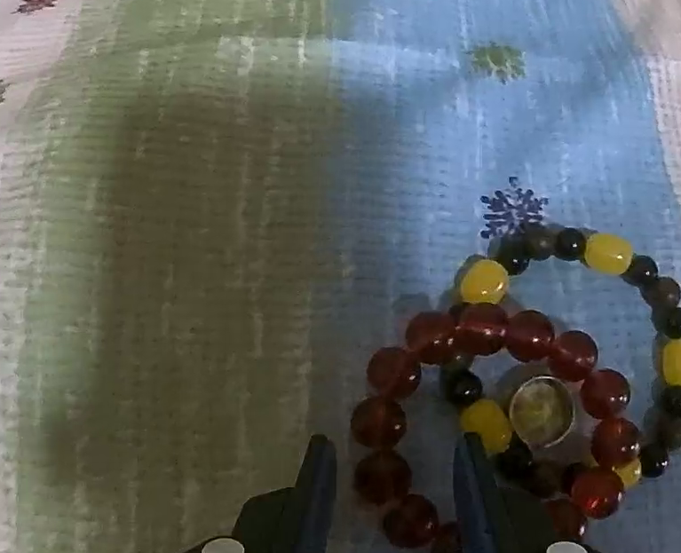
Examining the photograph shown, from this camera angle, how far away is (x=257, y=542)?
8.1 centimetres

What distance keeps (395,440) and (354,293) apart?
0.040m

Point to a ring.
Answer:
[541, 414]

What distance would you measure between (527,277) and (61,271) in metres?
0.130

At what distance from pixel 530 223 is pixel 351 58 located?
0.078 meters

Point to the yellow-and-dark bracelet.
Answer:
(616, 348)

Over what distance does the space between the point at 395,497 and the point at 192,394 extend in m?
0.056

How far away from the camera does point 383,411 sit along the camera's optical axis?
125 millimetres

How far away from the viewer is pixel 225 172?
0.153 meters

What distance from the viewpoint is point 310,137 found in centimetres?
15.8

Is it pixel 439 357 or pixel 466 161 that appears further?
pixel 466 161

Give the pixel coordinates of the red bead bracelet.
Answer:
(479,414)

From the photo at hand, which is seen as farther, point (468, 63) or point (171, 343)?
point (468, 63)

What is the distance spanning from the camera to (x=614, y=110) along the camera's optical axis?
0.163 metres

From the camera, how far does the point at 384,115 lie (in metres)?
0.162

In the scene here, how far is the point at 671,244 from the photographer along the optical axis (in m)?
0.147

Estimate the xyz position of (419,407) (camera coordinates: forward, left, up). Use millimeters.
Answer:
(132, -20, -33)

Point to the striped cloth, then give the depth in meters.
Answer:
(208, 90), 0.162 meters

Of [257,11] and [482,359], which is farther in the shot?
[257,11]

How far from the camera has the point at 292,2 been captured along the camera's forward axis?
0.180 m

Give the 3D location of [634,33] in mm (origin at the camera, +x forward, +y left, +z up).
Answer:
(177, -112, 99)
